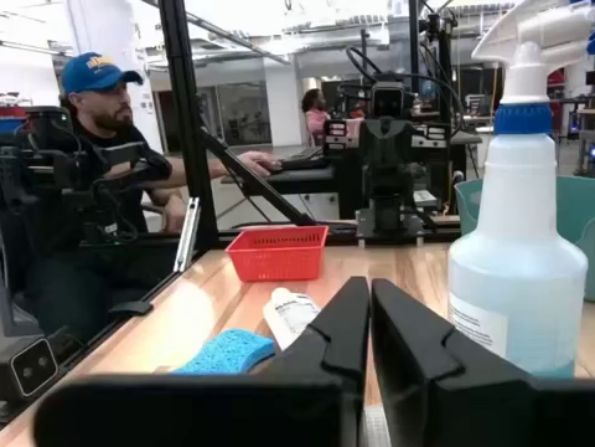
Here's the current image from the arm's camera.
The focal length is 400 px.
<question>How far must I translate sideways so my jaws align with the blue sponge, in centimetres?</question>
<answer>left 11.6</answer>
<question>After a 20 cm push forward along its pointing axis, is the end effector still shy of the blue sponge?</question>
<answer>Yep</answer>
